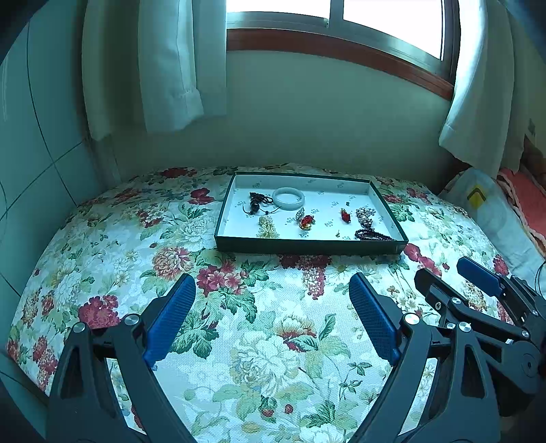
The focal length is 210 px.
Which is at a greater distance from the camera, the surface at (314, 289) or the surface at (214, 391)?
the surface at (314, 289)
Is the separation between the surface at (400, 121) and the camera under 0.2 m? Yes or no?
no
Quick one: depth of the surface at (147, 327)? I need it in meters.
0.068 m
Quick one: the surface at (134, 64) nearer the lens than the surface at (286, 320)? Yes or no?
no
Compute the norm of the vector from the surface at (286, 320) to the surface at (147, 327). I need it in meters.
0.210 m
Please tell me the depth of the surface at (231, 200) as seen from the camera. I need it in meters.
0.433 m
